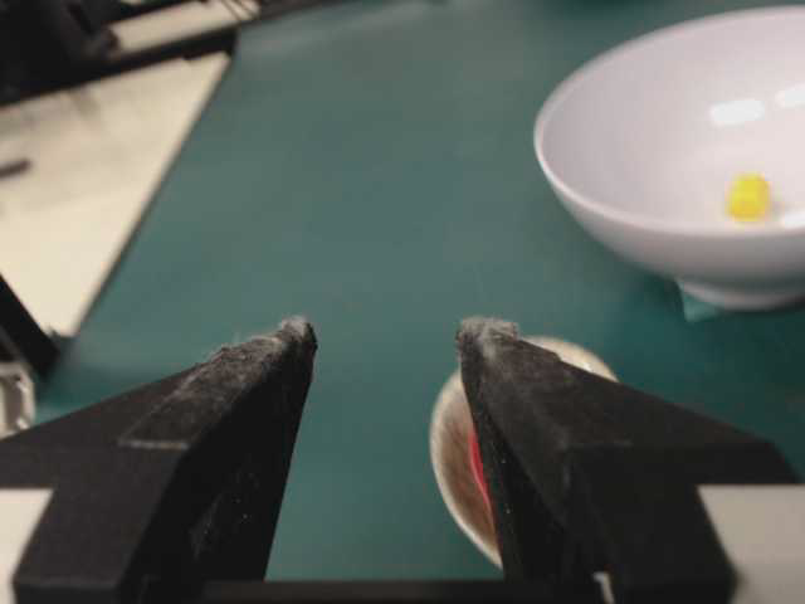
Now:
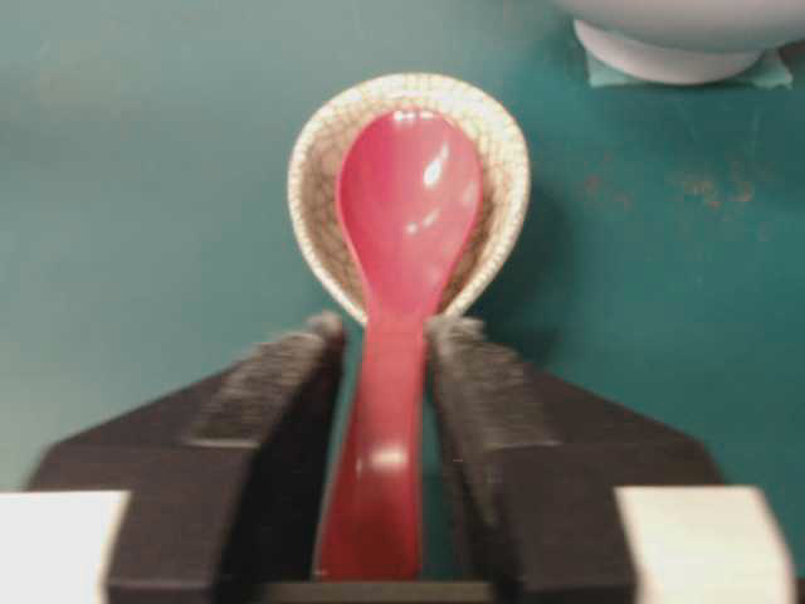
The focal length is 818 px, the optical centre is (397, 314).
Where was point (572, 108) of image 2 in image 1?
[673, 343]
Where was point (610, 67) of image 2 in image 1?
[703, 302]
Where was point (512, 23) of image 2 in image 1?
[614, 272]
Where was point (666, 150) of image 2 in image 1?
[760, 371]
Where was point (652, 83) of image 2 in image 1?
[742, 310]
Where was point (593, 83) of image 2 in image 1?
[688, 319]
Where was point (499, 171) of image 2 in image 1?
hidden
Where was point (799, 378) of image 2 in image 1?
out of view
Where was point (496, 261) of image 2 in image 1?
hidden
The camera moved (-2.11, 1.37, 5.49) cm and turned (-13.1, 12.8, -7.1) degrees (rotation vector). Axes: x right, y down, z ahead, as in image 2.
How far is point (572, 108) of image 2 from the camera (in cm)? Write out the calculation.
Same point in image 1: (673, 343)
Lens distortion: small
With the camera's turn undone = (673, 343) rotated by (13.1, -12.8, 7.1) degrees = (489, 179)
Shift in x = 489 - 572 = -83 px
Pixels from centre = 489 - 397 = 92 px
Depth = (focal length * move right - pixels from centre * move ahead) / shift = (818 * (-2.11) - 92 * 5.49) / (-83) = (-1725.98 - 505.08) / (-83) = -2231.06 / (-83) = 26.9 cm
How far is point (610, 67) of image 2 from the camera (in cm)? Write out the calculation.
Same point in image 1: (703, 302)
Lens distortion: small
With the camera's turn undone = (703, 302) rotated by (13.1, -12.8, 7.1) degrees = (523, 143)
Shift in x = 523 - 610 = -87 px
Pixels from centre = 523 - 397 = 126 px
Depth = (focal length * move right - pixels from centre * move ahead) / shift = (818 * (-2.11) - 126 * 5.49) / (-87) = (-1725.98 - 691.74) / (-87) = -2417.72 / (-87) = 27.8 cm
